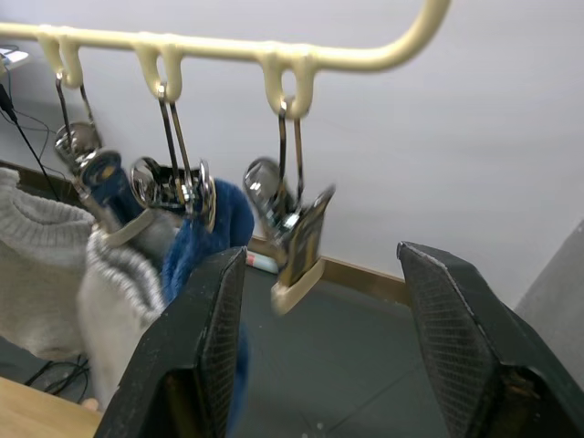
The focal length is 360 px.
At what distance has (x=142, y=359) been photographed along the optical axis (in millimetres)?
61

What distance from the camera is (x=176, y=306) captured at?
0.071m

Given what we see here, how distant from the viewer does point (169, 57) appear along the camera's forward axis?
6.30 inches

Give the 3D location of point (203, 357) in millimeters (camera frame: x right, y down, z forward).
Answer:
(-15, 25, 62)

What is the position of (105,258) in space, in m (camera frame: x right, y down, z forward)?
(-0.095, 0.022, 0.182)

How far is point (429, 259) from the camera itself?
8.4 centimetres

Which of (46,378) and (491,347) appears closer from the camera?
(491,347)

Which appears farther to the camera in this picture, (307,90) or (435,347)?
(307,90)

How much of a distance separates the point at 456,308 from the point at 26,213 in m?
0.224

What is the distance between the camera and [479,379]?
0.063m

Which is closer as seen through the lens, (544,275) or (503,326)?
(503,326)

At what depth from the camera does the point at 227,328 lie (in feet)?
0.250

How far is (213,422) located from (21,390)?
1.128ft

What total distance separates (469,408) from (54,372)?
1121mm

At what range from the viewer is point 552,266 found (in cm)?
79.9

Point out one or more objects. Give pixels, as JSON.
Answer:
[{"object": "end clip", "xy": [290, 233]}]

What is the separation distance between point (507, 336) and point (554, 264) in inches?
36.26

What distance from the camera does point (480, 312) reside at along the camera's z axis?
6.7 centimetres
